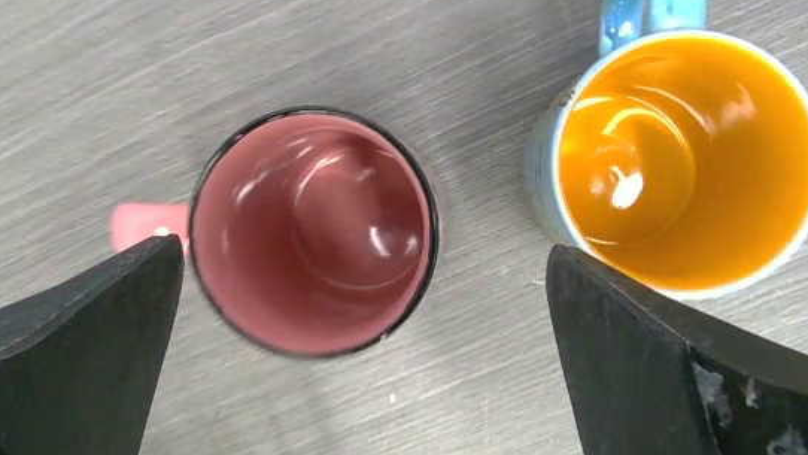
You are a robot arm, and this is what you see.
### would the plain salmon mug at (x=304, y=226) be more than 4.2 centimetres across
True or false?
true

